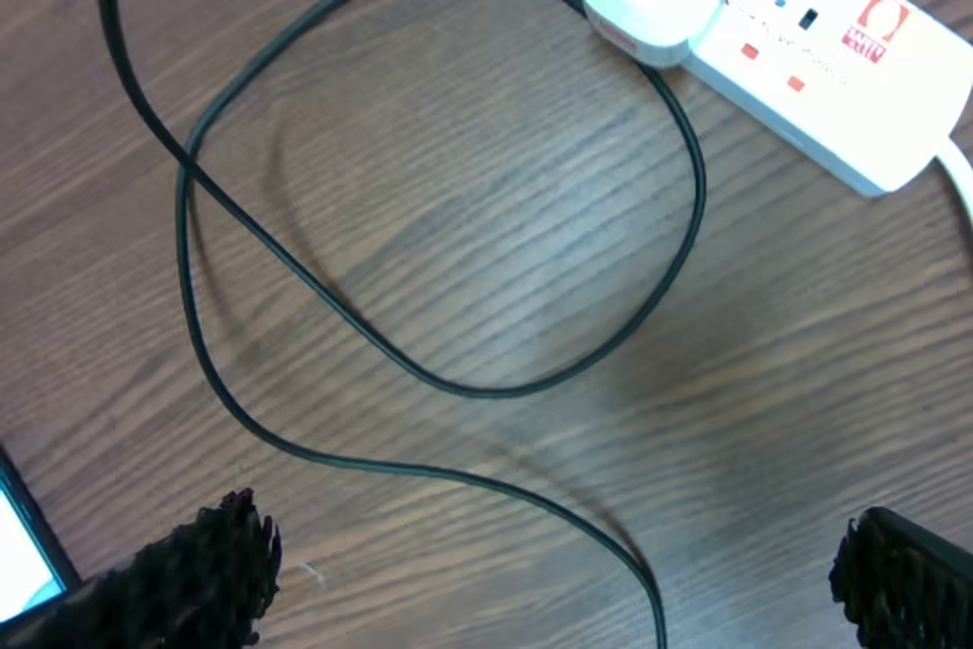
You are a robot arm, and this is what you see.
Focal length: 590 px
end effector advance needed to reach the phone located at (38, 570) (millimeters): 150
alignment offset from the gripper's centerline to the phone located at (38, 570) (millimeters; positive means right and down): -282, +175
